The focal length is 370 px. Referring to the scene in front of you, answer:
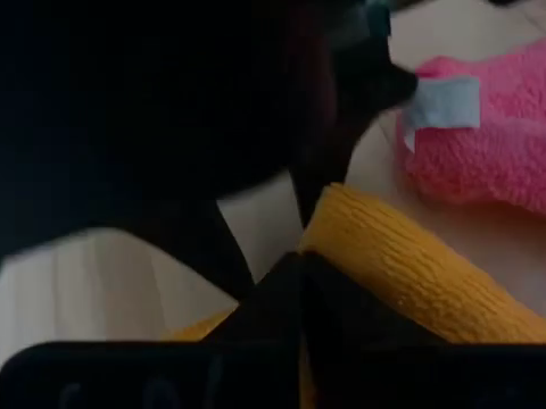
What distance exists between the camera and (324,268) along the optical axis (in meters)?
0.091

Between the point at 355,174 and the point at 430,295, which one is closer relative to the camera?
the point at 430,295

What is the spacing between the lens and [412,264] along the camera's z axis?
0.089 m

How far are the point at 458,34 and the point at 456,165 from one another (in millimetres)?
82

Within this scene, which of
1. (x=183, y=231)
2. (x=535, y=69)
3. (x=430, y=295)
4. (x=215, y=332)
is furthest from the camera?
(x=535, y=69)

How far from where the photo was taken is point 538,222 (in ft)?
0.417

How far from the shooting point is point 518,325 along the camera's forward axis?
0.079 m

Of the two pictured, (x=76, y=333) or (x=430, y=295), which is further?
(x=76, y=333)

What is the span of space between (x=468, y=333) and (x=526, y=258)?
62mm

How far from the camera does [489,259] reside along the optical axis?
12.6 cm

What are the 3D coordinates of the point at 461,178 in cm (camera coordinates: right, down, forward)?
(6.0, -0.8, 11.6)

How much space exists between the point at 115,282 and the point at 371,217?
0.115 meters

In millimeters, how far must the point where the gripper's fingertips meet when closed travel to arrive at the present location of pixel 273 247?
39

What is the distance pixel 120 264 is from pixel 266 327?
0.117m

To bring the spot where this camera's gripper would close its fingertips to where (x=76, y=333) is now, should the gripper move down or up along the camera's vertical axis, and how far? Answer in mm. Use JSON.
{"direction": "down", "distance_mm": 34}

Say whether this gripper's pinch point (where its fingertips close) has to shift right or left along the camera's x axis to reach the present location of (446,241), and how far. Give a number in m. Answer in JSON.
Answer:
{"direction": "right", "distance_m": 0.052}

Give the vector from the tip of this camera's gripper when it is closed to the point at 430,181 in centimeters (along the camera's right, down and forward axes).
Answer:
(4.3, -2.8, 1.5)

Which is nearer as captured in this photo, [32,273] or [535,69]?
[535,69]

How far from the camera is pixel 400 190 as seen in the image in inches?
5.63

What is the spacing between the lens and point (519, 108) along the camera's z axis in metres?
0.128

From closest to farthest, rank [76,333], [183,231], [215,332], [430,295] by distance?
[215,332] < [430,295] < [183,231] < [76,333]

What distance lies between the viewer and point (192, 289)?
0.484 feet

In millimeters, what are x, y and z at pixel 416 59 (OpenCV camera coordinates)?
(64, -64, 163)

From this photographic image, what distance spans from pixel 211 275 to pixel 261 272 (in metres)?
0.027

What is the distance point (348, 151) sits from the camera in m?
0.099

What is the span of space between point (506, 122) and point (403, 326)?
3.40 inches

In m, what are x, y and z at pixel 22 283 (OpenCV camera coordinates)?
(-0.116, 0.037, 0.168)
